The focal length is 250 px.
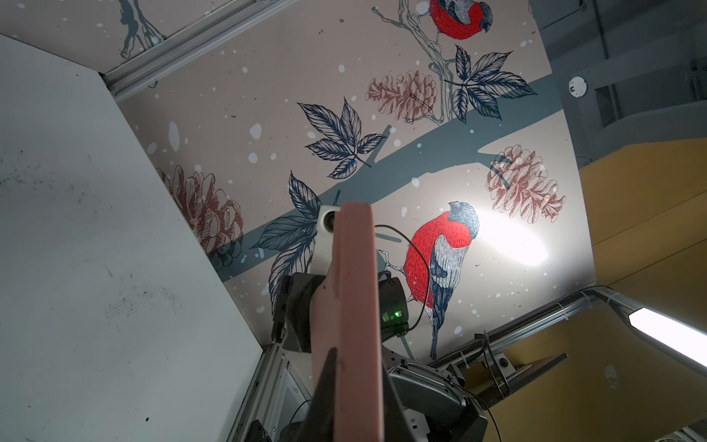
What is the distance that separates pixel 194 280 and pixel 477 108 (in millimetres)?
750

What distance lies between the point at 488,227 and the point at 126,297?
2.548 ft

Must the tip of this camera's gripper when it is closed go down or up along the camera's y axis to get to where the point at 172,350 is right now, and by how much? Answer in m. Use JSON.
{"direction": "down", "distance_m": 0.161}

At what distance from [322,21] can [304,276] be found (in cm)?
58.4

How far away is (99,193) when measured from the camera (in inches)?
16.38

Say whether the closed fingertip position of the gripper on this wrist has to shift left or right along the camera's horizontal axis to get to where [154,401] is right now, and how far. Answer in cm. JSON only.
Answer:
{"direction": "left", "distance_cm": 28.5}

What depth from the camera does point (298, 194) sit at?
0.641m

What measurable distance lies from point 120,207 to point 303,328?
17.27 inches

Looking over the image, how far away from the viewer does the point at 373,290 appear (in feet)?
0.283

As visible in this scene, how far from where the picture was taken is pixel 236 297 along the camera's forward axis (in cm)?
69.7

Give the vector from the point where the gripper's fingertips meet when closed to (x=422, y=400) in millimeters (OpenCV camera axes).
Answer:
(105, 203, 270)

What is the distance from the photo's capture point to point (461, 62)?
59.3cm

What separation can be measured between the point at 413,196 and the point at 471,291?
1.045ft

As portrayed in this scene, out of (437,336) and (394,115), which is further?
(437,336)

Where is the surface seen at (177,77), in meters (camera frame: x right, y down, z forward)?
(-0.418, -0.308, 0.596)

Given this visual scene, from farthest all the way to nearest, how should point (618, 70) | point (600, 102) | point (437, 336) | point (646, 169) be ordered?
point (600, 102) > point (618, 70) > point (646, 169) > point (437, 336)

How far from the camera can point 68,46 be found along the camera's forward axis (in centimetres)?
46.2

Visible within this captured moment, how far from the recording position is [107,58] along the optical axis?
0.525 m

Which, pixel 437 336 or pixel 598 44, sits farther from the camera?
pixel 598 44

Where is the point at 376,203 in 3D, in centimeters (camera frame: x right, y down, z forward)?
(6.3, -2.8, 64.7)

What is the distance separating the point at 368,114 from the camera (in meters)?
0.609

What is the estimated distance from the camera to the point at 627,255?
2.779 ft

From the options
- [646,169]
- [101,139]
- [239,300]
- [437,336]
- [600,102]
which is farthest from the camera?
[600,102]

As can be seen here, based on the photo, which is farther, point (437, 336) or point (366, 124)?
point (437, 336)

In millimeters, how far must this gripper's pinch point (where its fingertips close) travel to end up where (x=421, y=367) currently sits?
377

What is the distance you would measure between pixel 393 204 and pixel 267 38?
478 mm

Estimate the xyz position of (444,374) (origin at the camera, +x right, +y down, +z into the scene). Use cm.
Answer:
(16.6, 26.8, 44.7)
